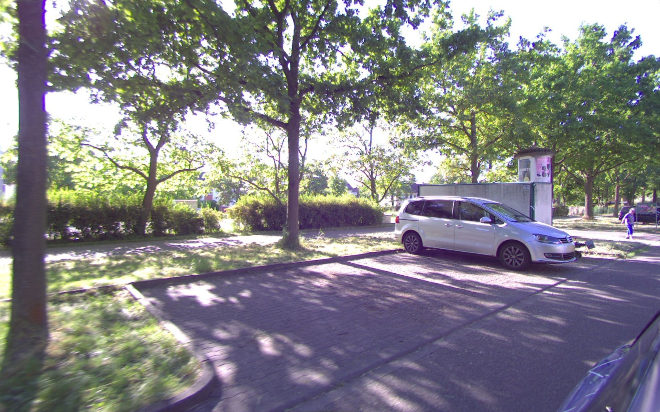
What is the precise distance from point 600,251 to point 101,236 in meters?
18.3

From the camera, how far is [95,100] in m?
5.70

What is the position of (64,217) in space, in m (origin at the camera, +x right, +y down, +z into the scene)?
(-10.18, 0.56, 13.28)

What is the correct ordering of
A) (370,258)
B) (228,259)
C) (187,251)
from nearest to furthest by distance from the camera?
(228,259)
(370,258)
(187,251)

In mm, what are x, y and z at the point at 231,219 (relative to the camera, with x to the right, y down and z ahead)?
(-5221, 959, 19020)

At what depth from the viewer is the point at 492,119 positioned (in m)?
20.8

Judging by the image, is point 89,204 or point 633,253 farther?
point 89,204

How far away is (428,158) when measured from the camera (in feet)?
79.1

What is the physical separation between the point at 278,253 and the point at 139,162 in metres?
10.8

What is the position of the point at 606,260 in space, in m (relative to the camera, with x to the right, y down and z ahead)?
(7.76, 1.55, 9.42)

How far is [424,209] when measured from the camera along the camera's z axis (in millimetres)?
10213

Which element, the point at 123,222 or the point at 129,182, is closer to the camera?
the point at 123,222

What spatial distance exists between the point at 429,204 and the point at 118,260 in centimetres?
849

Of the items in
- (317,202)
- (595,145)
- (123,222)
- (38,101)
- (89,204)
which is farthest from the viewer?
(595,145)

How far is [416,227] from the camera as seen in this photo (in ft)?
33.5

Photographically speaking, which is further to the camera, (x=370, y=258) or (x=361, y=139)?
(x=361, y=139)

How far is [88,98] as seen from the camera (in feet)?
18.7

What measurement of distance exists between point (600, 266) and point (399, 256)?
4.91 metres

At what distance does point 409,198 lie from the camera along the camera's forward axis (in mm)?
10751

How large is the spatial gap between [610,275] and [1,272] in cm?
1277

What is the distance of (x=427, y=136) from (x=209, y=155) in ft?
39.6

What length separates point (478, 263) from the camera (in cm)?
861

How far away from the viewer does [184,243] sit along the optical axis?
13.0 meters
